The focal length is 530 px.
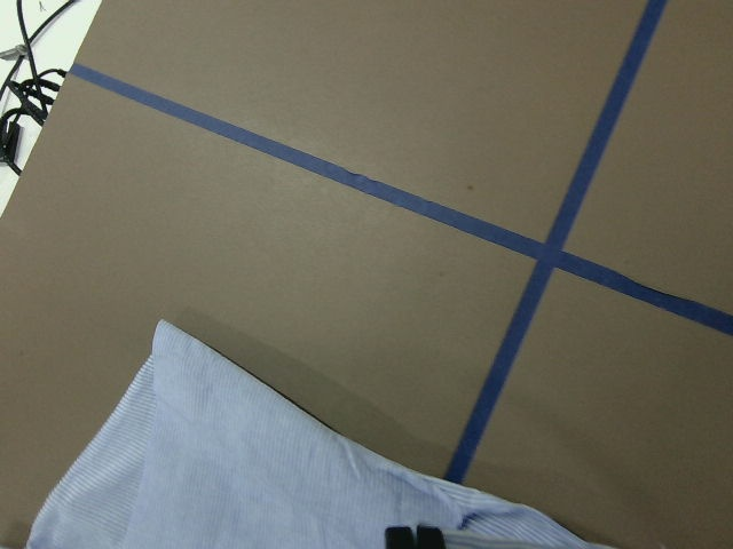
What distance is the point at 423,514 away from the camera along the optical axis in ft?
0.93

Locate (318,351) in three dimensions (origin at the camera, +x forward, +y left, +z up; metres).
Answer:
(0.328, 0.030, -0.049)

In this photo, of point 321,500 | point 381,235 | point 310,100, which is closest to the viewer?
point 321,500

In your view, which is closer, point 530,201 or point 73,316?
point 530,201

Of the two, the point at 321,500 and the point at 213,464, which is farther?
the point at 213,464

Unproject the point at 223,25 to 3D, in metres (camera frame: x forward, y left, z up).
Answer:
(0.394, 0.107, 0.184)

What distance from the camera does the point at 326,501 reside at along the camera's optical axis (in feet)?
0.98

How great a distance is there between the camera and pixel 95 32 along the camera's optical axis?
0.43 m

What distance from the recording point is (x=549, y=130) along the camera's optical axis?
1.020ft

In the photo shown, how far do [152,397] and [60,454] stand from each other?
89 millimetres

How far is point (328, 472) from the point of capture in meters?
0.30

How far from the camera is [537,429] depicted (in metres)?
0.28

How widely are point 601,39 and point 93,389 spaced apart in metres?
0.40

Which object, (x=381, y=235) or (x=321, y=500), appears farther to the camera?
(x=381, y=235)

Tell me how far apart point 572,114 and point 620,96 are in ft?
0.09

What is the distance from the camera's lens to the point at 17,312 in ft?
1.33

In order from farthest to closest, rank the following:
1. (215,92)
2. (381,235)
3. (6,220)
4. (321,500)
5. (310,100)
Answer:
(6,220) → (215,92) → (310,100) → (381,235) → (321,500)

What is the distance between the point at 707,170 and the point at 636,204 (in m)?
0.04

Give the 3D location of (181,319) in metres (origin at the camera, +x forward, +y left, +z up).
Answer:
(0.362, 0.127, -0.032)

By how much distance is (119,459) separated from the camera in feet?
1.17

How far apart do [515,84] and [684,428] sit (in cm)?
21.3

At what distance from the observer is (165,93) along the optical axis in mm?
400

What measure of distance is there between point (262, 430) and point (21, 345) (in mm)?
222
